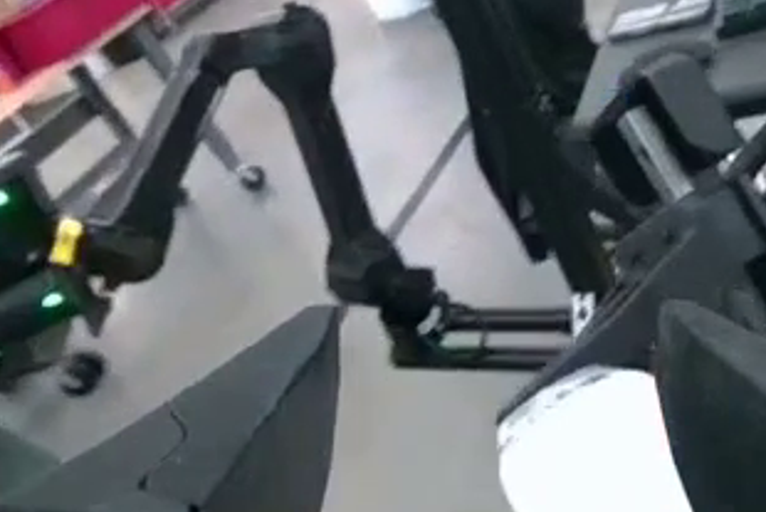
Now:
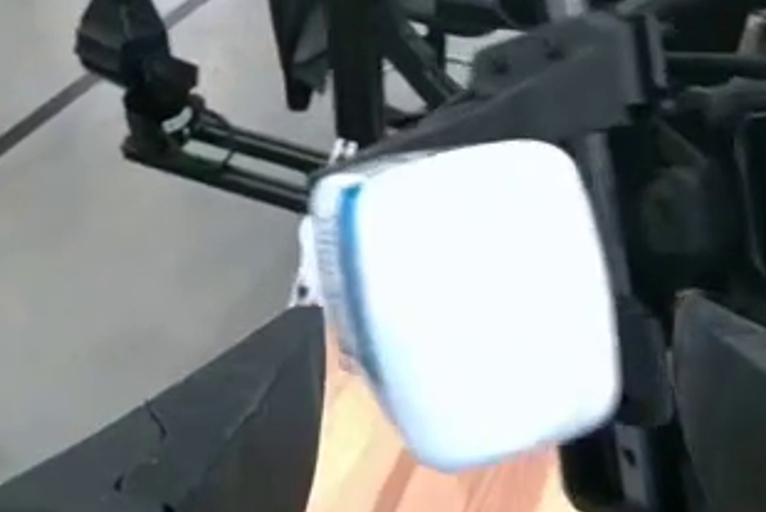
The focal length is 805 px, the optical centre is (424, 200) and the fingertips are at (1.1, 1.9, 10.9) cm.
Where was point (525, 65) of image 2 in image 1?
[652, 252]
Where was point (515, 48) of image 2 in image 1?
[640, 239]
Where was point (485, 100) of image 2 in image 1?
[633, 288]
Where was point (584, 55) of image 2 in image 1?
[690, 237]
